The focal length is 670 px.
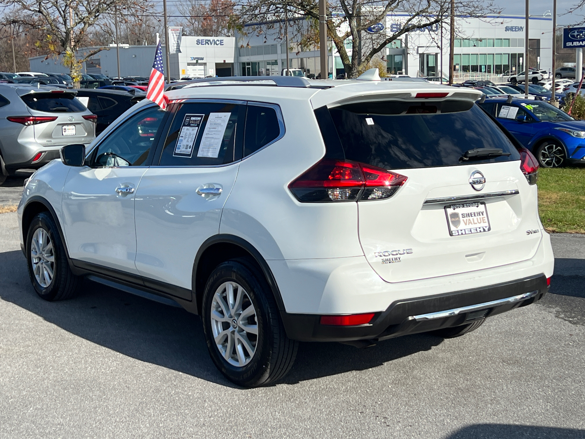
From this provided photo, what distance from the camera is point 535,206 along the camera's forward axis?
13.9 feet

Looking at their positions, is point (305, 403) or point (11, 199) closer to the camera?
point (305, 403)

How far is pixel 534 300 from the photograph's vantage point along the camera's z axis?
414 cm

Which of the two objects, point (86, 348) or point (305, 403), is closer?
point (305, 403)

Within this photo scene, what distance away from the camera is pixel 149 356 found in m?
4.69

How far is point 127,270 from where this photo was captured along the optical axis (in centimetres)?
503

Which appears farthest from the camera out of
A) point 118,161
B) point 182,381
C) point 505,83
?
point 505,83

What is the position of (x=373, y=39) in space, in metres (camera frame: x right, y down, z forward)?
(2.44, -5.45, 20.27)

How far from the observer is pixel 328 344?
4930 mm

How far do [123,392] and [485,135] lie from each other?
2.72 metres

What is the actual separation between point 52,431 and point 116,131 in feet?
8.46

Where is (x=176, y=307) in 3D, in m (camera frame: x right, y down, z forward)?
(-1.03, 0.78, 5.89)

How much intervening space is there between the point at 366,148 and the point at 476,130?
0.86m

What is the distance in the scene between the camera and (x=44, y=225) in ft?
19.5

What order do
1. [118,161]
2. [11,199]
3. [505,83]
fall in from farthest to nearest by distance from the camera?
1. [505,83]
2. [11,199]
3. [118,161]

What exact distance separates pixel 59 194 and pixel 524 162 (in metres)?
3.75

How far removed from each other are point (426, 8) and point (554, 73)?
19783 mm

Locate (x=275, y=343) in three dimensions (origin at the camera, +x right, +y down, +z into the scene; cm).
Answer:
(-10, 71, 384)

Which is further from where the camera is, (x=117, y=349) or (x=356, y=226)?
(x=117, y=349)

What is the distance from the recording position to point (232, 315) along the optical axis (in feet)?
13.5

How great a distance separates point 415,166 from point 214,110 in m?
1.49

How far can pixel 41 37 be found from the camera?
112ft

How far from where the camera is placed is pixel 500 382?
164 inches
